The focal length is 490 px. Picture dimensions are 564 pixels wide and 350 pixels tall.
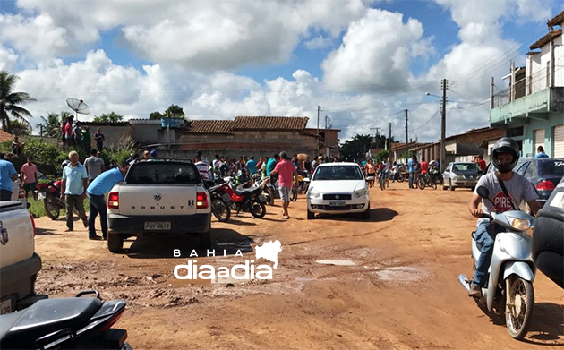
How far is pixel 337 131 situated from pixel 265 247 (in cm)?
6378

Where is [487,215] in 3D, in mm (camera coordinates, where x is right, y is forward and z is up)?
(2101, 4988, -412)

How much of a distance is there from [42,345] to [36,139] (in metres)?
25.6

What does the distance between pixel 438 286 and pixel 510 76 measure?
28685mm

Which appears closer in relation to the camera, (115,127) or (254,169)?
(254,169)

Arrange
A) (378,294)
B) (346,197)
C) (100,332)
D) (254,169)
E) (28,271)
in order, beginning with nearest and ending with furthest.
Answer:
(100,332)
(28,271)
(378,294)
(346,197)
(254,169)

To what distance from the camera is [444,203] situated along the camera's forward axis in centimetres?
1631

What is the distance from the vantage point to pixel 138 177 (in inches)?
350

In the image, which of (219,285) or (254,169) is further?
(254,169)

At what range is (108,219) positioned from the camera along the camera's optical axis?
26.9 ft

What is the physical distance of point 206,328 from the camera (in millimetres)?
4562

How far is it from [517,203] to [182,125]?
1590 inches

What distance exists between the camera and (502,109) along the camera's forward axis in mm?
29953

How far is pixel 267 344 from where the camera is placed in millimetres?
4203

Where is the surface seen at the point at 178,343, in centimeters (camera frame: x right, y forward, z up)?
(-90, 422, -146)

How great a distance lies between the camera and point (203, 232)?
333 inches

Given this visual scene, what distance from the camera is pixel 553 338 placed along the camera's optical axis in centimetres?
438

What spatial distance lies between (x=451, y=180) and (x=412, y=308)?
20.9 meters

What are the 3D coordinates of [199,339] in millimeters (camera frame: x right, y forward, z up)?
(-728, 4289, -1449)

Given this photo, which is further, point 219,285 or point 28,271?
point 219,285

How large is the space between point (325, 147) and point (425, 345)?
5008 centimetres

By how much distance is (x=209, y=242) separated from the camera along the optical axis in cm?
866

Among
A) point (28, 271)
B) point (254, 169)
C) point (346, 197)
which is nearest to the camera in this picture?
point (28, 271)
